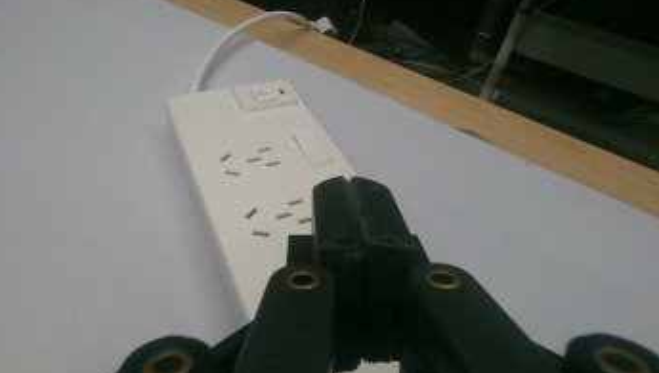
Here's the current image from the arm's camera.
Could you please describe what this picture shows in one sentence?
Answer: The picture shows a closed black gripper over a pale tabletop, partly covering a white power strip whose cable runs towards the table's wood-coloured edge.
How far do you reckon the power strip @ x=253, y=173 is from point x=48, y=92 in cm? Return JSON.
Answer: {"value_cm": 18.4}
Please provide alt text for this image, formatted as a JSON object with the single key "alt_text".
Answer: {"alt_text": "A dark robotic gripper in front of a white power strip lying on a pale table with a wooden edge."}
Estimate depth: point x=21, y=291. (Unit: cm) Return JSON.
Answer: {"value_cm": 17.7}
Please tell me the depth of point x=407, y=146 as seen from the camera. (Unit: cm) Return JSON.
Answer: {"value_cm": 29.9}
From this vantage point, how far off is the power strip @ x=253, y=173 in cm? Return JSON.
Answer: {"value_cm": 22.1}
